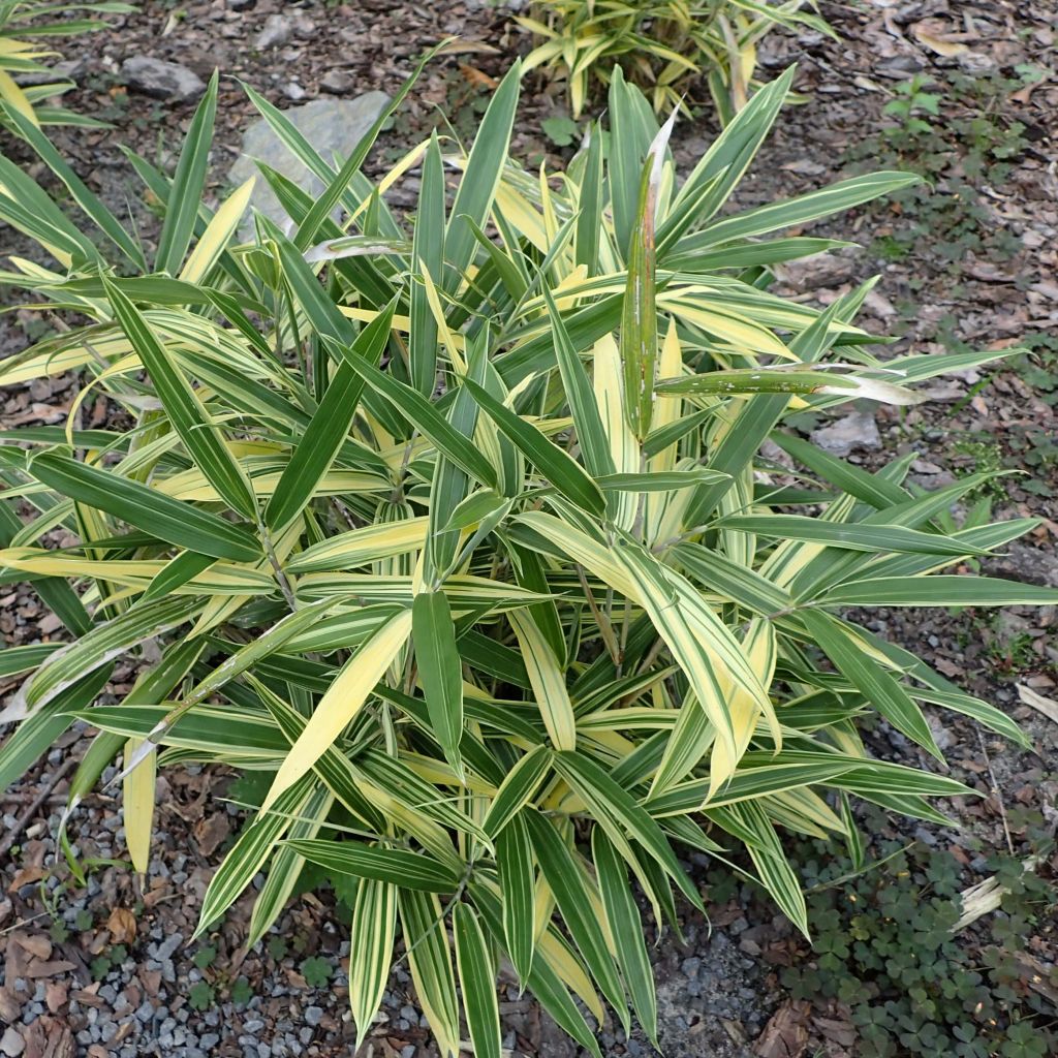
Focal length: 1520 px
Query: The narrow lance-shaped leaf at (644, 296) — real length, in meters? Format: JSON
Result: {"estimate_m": 0.19}
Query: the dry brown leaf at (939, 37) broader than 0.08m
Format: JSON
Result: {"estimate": false}
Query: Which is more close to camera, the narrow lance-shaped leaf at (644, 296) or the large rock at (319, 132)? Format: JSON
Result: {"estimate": "narrow lance-shaped leaf"}
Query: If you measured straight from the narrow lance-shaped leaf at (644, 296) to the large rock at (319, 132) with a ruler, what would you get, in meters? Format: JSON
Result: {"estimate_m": 0.75}
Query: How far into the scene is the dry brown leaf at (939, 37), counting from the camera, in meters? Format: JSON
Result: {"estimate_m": 1.67}
